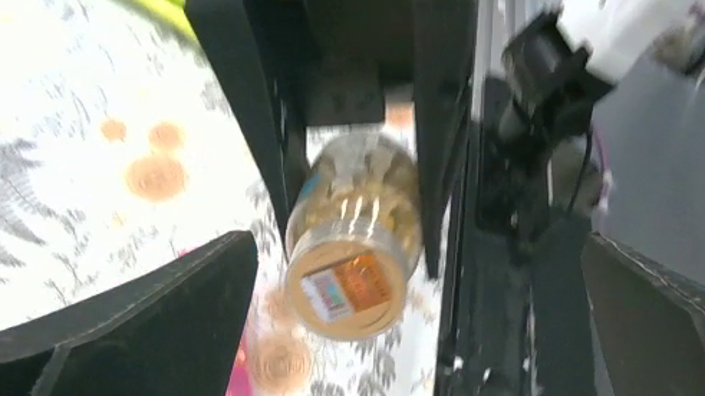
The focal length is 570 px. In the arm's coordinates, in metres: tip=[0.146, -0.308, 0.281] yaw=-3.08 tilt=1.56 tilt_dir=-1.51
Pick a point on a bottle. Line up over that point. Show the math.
Bottle: pixel (355, 218)
Where the gripper would land: (380, 312)
Gap right in the image ≈ -0.014 m
Gap up in the image ≈ 0.024 m
Image right, in the arm's axes = (cos(yaw), sin(yaw)) = (cos(-3.08), sin(-3.08)) = (-0.998, -0.062)
Image up, in the arm's axes = (-sin(yaw), cos(yaw)) = (0.062, -0.998)
Move = gap right * image right + gap up * image up = -0.014 * (-0.998, -0.062) + 0.024 * (0.062, -0.998) = (0.015, -0.023) m
Target = tip + move = (0.146, -0.308) + (0.015, -0.023) = (0.161, -0.331) m
Distance to move = sqrt(0.015^2 + (-0.023)^2) = 0.027 m
Lined up before the move (within 0.02 m)? 0.027 >= 0.02, so no
